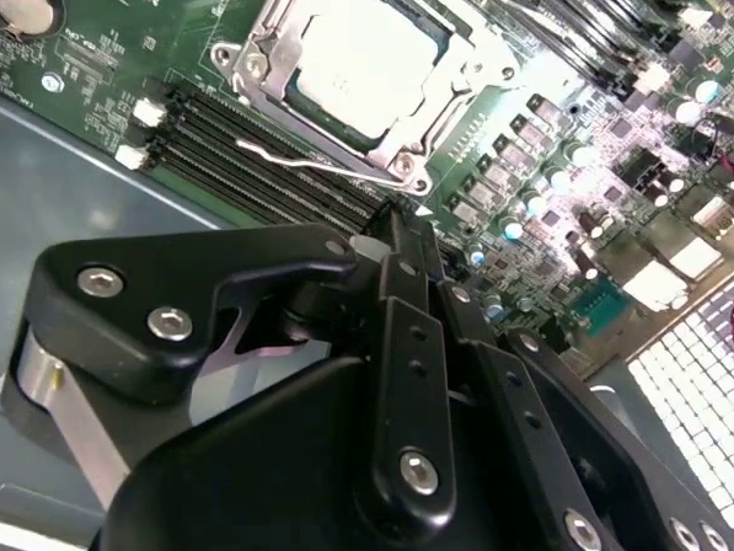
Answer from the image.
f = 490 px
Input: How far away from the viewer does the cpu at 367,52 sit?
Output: Maybe 7.0 inches.
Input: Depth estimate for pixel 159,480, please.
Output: I'd say 2.2 inches.
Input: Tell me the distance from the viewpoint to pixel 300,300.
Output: I'd estimate 4.3 inches.
